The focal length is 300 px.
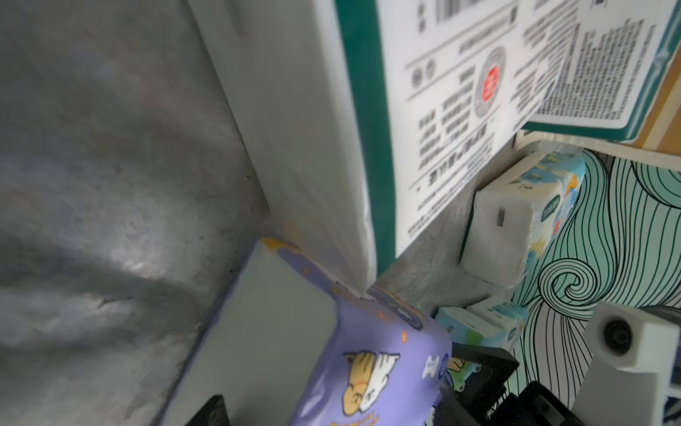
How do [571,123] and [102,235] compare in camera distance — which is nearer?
[102,235]

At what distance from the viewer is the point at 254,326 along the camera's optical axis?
99 mm

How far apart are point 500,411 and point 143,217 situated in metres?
0.284

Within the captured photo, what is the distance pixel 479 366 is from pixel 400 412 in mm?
159

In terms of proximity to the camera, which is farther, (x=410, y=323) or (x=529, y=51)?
(x=410, y=323)

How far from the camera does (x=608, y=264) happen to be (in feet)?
2.045

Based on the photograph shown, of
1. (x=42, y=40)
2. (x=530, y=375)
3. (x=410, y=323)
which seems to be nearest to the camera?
(x=42, y=40)

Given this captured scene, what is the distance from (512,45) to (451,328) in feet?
0.858

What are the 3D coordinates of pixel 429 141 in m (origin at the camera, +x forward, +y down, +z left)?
(0.079, -0.017, -0.023)

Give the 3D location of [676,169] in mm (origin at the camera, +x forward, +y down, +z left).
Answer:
(256, -33, -277)

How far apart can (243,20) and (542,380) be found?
0.842 metres

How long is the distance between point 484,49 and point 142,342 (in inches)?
5.39

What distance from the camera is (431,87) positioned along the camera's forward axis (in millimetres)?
71

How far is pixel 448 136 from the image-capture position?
8.5cm

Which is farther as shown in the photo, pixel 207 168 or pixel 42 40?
pixel 207 168

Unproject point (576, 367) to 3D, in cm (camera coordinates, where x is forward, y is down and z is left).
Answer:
(62.0, 30.7, -50.1)

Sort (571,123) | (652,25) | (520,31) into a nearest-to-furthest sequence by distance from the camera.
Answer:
1. (520,31)
2. (652,25)
3. (571,123)

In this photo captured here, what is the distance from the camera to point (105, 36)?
2.85 inches

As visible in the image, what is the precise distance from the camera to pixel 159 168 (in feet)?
0.290

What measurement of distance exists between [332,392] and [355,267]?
0.037 meters

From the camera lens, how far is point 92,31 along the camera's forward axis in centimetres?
7.1

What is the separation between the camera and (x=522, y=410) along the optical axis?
220mm

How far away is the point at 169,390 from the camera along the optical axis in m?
0.113
